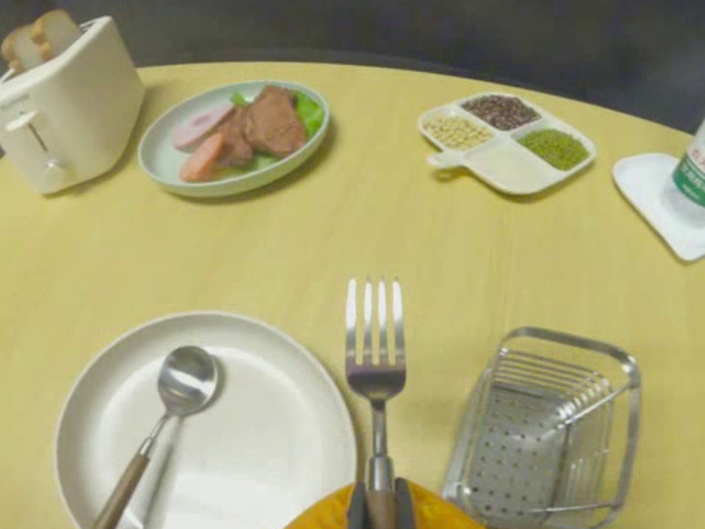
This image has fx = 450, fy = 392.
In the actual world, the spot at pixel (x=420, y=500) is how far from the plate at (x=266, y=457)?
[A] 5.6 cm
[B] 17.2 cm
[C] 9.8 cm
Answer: [B]
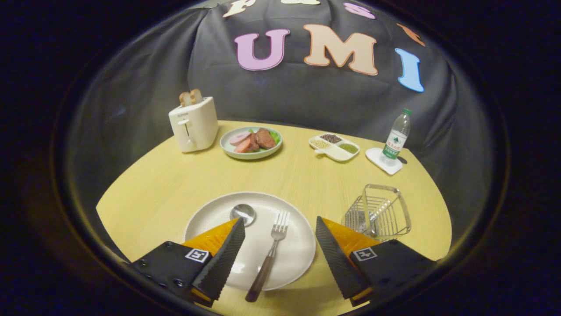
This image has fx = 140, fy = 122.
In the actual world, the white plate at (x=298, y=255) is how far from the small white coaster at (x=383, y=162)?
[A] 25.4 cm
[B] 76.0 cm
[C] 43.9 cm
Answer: [C]
